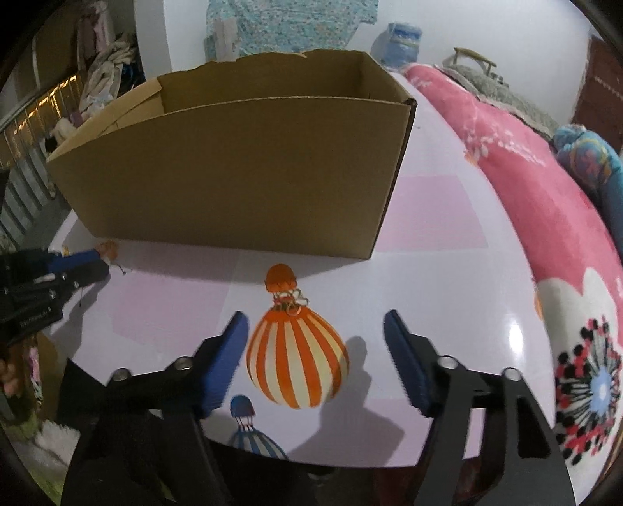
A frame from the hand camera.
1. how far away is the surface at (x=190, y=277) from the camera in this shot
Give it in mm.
158 mm
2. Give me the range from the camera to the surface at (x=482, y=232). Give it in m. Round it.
0.17 m
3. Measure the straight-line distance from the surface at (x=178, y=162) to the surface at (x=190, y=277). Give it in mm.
87 mm
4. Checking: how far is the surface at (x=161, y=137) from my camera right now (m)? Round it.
0.09 m
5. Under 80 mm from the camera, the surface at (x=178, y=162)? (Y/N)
N
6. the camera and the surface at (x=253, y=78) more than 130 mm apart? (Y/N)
Y
